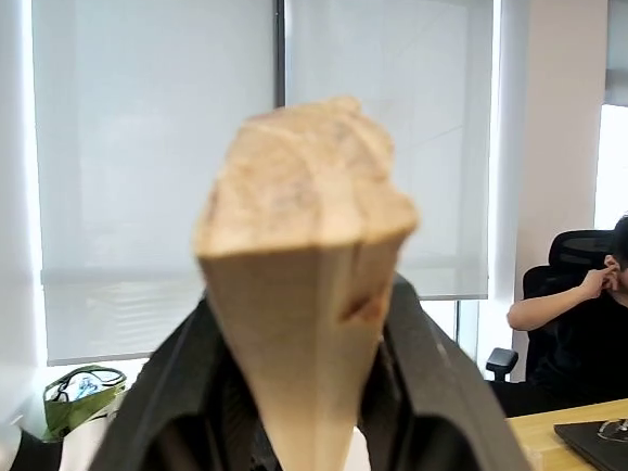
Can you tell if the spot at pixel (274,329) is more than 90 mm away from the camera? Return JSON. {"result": false}
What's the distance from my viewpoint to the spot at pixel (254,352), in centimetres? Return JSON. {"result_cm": 6.0}
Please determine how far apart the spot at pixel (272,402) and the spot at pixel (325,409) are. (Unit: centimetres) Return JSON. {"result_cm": 1.1}
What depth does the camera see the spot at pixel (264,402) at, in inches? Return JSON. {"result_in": 2.6}
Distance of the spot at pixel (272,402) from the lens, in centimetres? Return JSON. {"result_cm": 6.6}
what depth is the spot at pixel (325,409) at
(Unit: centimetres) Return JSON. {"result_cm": 6.8}
